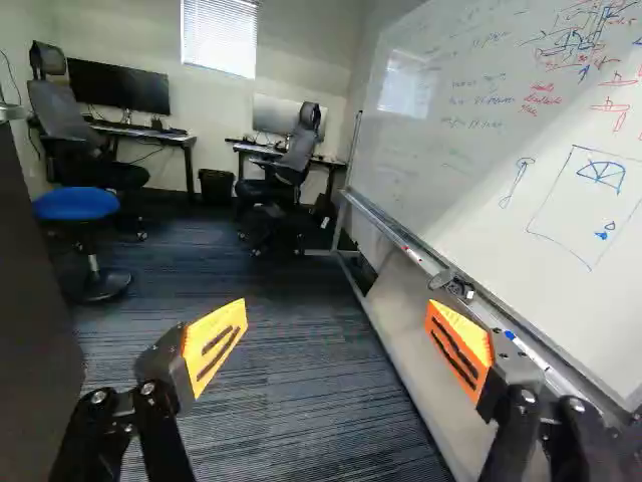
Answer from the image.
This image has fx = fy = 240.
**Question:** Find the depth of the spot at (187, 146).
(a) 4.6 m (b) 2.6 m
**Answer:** b

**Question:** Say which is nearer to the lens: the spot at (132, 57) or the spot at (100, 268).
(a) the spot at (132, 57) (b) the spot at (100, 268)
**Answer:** b

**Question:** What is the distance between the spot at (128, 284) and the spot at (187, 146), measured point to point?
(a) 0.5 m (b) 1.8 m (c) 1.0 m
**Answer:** b

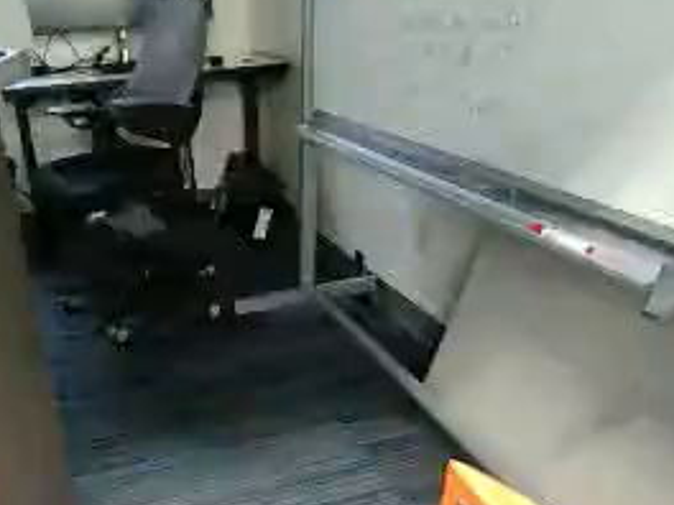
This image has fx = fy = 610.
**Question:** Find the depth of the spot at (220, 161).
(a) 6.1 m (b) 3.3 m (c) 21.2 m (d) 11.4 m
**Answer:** b

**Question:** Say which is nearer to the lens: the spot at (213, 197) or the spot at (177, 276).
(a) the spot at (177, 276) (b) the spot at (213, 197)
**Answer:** a

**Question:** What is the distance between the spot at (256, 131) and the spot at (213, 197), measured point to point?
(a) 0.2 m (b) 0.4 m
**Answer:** b

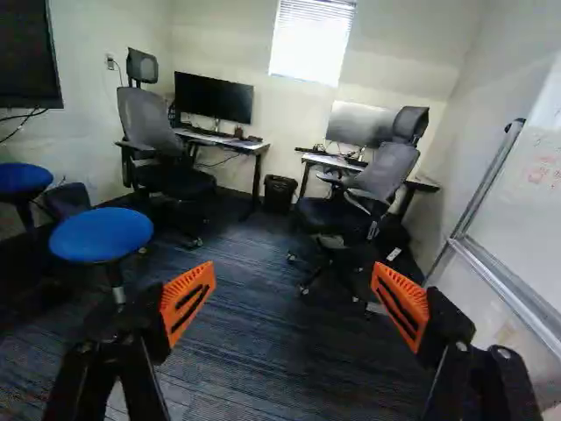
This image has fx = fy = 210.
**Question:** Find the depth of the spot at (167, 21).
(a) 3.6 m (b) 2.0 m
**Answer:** b

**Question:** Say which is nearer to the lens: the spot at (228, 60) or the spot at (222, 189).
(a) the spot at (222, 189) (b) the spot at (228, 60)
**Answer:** b

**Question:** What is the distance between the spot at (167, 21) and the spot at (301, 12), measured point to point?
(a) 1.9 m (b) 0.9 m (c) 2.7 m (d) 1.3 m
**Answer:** d

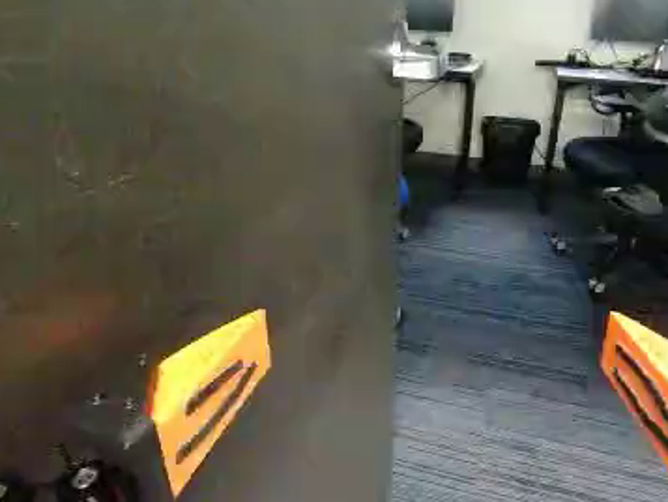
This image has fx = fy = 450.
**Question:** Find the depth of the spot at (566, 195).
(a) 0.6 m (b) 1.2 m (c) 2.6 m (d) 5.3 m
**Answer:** c

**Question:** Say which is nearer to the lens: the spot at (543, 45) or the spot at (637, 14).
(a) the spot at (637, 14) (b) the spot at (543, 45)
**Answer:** a

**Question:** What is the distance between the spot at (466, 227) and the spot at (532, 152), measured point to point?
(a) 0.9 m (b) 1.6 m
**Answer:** a

